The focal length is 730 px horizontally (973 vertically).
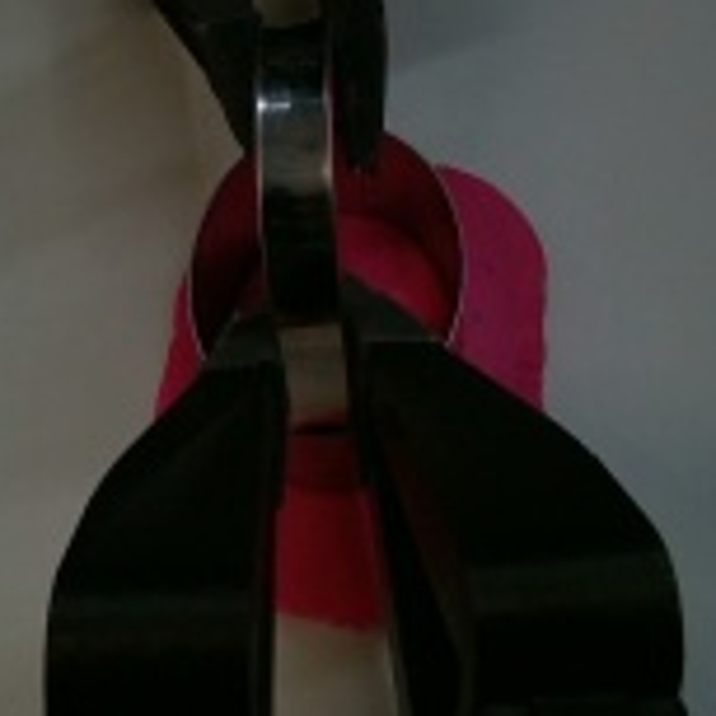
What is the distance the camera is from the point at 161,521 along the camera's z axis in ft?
0.268

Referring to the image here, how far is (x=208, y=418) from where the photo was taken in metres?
0.105

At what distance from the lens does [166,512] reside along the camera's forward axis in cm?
8.4

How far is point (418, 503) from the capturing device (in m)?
0.092

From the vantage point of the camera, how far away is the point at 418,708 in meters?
0.108

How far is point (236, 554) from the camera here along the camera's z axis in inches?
3.06

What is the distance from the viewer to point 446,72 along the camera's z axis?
0.239 metres
